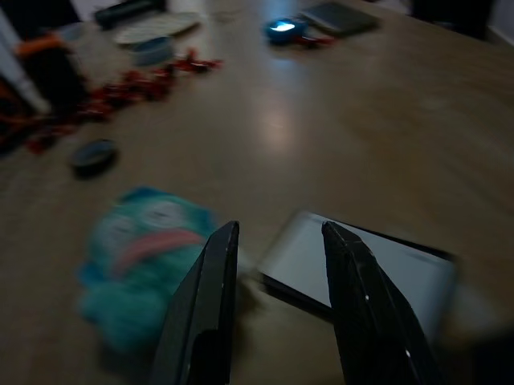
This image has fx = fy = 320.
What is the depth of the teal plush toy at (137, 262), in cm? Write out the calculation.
True span ≈ 8.3 cm
Edges: (101, 332), (172, 195)
Span in pixels = √((172 - 101)² + (332 - 195)²) = 154 px
Distance = focal length × true span / span in pixels = 320 × 8.3 / 154 = 17.2 cm
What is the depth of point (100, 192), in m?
0.284
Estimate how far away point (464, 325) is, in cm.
14.4
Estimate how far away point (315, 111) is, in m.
0.309
